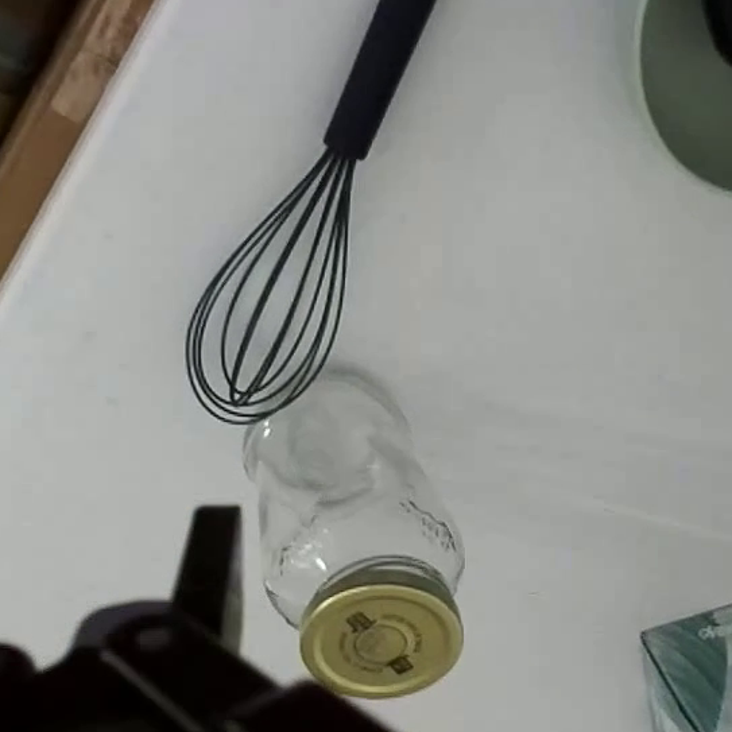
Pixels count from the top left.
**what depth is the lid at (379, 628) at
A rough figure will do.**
39 cm

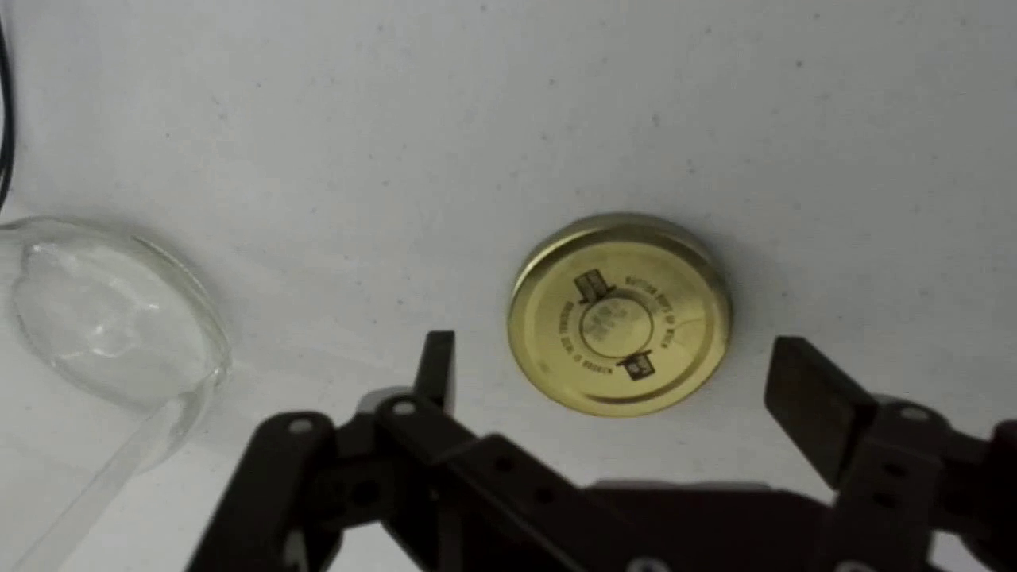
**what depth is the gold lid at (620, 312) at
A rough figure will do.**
18 cm

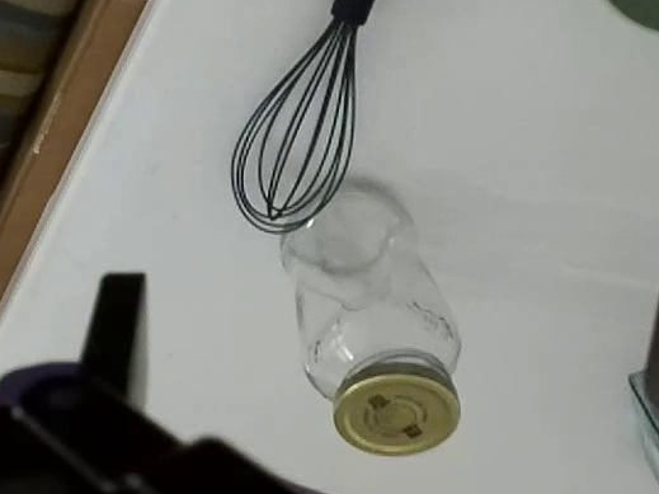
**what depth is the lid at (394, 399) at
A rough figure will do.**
48 cm

